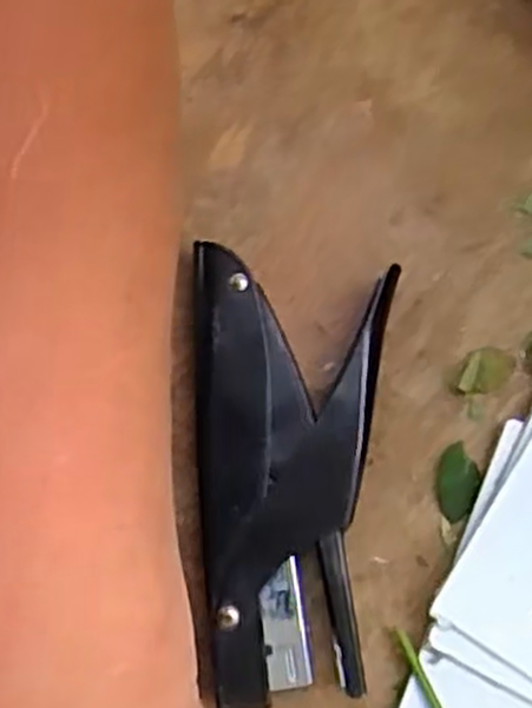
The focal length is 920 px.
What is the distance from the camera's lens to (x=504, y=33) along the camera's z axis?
35.7 cm

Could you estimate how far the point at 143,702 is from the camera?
16.4cm

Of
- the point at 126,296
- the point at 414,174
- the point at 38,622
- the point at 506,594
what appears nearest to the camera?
the point at 38,622

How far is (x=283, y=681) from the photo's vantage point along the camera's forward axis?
0.985 feet

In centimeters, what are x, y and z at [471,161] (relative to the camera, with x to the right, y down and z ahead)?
(7.7, -7.3, 34.8)

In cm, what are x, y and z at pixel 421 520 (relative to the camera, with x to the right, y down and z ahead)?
(5.4, 5.8, 32.8)

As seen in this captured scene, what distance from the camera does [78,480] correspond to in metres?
0.167

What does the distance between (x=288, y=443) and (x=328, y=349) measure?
0.043m

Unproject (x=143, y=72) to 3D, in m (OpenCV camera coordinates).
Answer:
(-0.027, -0.061, 0.196)

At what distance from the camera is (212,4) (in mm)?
358

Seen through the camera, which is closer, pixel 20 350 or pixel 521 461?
pixel 20 350

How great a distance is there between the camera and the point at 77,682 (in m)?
0.158

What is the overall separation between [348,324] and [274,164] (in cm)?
6.8

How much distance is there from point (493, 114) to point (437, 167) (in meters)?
0.030

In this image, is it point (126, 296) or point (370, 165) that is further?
point (370, 165)

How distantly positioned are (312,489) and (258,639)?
50 millimetres

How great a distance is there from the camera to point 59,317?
0.177m

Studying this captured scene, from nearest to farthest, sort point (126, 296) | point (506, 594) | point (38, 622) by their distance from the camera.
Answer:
point (38, 622), point (126, 296), point (506, 594)

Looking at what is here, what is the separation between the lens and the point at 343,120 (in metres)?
0.350

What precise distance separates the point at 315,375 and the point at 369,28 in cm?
13.8

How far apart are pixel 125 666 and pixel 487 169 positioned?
24.7cm

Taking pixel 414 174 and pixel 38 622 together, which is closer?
pixel 38 622

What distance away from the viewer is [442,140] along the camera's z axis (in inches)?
13.78
